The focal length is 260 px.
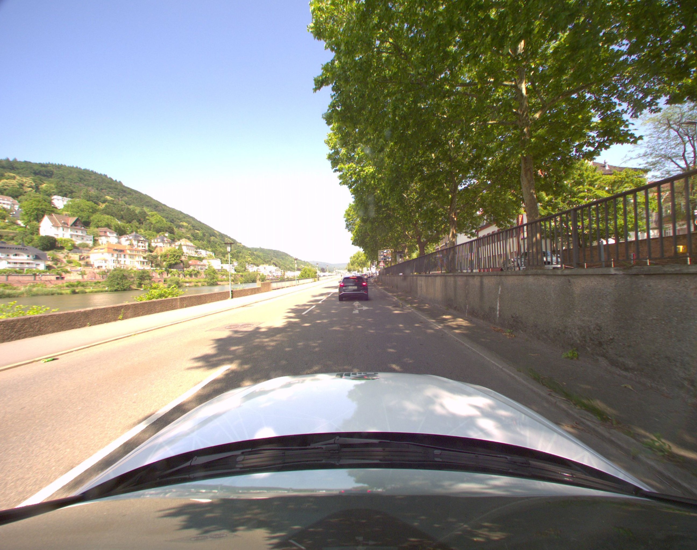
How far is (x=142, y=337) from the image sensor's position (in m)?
7.25

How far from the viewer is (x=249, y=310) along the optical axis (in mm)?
12607

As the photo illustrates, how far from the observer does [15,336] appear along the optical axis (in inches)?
290

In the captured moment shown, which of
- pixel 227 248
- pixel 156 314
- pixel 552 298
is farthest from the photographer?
pixel 227 248

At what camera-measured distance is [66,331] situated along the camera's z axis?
334 inches

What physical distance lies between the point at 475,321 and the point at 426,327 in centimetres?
143

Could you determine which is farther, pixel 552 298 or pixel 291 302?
pixel 291 302

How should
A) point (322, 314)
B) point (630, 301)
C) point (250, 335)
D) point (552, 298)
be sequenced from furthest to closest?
point (322, 314)
point (250, 335)
point (552, 298)
point (630, 301)

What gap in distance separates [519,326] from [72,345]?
10.6 m

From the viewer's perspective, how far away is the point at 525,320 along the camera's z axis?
539 cm

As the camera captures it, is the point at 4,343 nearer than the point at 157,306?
Yes

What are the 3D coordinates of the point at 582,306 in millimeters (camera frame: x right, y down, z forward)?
(3532, 498, 4021)

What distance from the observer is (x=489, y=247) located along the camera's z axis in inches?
280

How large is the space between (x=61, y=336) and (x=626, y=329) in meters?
12.9

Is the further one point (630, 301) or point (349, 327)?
point (349, 327)

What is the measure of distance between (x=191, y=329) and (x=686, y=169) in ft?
35.2

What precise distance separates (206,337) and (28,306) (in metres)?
7.61

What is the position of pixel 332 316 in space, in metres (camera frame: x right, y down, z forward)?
(-0.77, 1.56, 9.56)

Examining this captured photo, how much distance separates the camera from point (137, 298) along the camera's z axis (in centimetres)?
1268

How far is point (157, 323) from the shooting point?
9.47 metres

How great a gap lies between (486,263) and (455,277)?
6.07ft

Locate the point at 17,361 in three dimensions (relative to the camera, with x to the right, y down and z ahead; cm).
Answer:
(-682, 177, 529)

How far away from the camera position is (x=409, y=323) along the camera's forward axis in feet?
25.6
